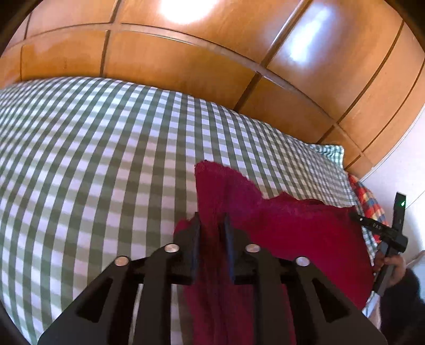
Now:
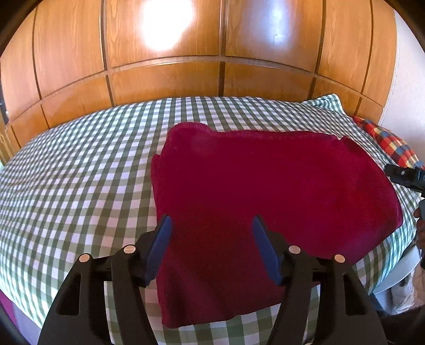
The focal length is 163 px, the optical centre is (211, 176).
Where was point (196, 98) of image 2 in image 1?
[213, 106]
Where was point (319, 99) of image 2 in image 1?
[326, 147]
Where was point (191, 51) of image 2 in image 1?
[230, 44]
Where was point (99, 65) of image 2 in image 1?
[105, 13]
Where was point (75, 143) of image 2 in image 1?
[33, 128]
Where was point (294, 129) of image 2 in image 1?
[309, 191]
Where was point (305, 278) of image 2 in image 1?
on the gripper
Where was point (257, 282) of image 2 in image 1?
out of view
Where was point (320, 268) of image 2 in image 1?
on the gripper
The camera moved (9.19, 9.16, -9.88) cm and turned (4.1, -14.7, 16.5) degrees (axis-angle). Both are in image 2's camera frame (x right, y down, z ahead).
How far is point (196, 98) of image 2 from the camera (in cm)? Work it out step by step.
Match in image 1: (213, 106)
Lens distortion: too large to triangulate
Depth ≈ 44.2 cm
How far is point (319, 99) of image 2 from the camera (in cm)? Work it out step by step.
Match in image 1: (326, 147)
Lens distortion: too large to triangulate
Depth ≈ 52.1 cm
